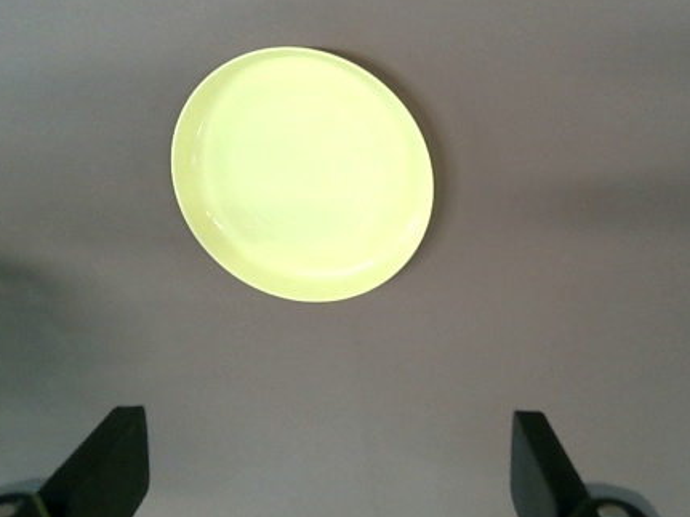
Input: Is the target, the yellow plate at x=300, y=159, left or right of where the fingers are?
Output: left
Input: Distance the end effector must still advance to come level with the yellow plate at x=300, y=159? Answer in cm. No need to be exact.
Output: approximately 28 cm
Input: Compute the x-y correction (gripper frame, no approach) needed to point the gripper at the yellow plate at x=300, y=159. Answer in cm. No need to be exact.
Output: 4 cm left, 6 cm up
